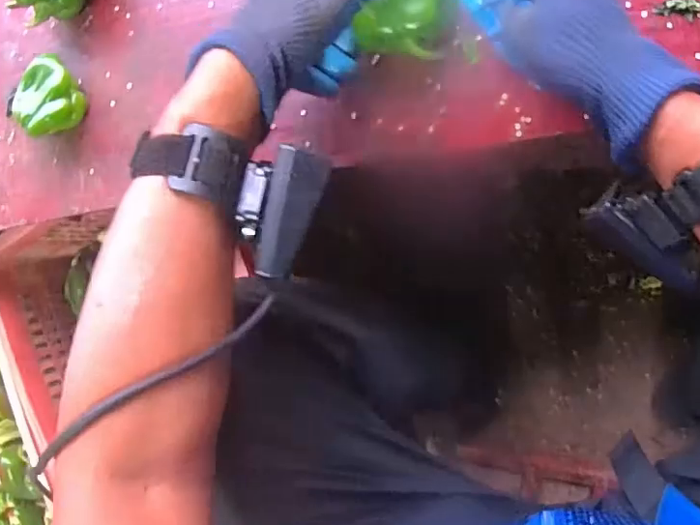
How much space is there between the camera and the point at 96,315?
255 millimetres

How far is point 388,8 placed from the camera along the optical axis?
372mm

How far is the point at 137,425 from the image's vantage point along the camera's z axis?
0.807 feet

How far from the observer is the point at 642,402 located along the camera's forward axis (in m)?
0.712

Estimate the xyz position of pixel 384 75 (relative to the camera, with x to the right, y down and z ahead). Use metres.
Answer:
(0.023, -0.140, 0.431)

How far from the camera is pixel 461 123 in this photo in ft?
1.358

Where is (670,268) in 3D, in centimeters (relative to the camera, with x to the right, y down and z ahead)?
(17.4, 0.6, 29.3)

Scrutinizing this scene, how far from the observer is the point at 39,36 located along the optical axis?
512mm

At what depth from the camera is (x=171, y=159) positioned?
27.4 cm

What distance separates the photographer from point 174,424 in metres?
0.254

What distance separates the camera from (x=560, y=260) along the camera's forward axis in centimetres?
73.3

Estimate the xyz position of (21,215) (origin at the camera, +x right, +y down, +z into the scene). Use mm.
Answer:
(-325, -37, 518)
